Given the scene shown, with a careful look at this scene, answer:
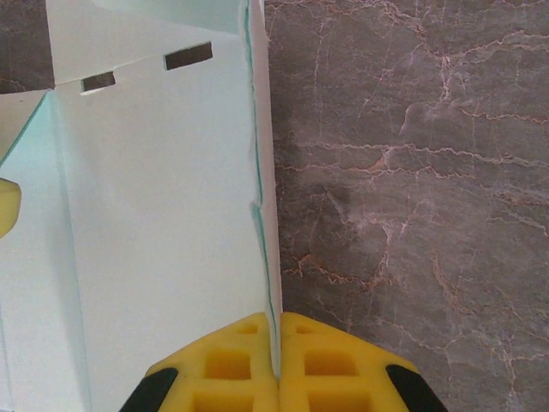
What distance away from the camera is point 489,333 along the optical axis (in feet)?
0.445

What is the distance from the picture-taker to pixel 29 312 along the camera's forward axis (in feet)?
0.477

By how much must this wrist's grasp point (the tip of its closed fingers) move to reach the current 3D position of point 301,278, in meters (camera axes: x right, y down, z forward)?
(0.010, -0.003, 0.051)

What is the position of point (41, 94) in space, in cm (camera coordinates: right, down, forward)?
(-9.7, -4.5, 13.7)

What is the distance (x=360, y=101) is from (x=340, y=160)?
26 millimetres

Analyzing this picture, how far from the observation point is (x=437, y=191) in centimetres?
13.8

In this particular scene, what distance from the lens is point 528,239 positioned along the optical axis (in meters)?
0.134

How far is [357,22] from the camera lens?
0.143m

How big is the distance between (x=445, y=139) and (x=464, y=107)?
1.5 cm

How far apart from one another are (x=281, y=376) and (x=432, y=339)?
0.336 feet

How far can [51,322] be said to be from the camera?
0.143 m

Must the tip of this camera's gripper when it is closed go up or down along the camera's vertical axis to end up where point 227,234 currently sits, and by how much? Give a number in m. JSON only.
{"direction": "up", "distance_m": 0.024}

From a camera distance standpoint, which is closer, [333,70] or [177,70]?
[177,70]

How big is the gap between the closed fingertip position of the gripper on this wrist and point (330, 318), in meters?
0.056

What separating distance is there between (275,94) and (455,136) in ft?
0.255

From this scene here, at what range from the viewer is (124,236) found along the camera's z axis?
0.130 meters

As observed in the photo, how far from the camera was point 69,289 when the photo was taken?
0.458 ft

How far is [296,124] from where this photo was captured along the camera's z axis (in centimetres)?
14.5

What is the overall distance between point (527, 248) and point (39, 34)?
23.8cm

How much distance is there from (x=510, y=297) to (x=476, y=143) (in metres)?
0.064

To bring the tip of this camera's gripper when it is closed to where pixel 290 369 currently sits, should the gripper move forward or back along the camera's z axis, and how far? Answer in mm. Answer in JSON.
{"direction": "back", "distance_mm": 30}

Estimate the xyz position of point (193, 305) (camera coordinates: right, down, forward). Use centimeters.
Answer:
(-3.2, 3.8, 12.5)

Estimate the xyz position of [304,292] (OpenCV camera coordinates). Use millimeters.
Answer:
(12, 38, 144)
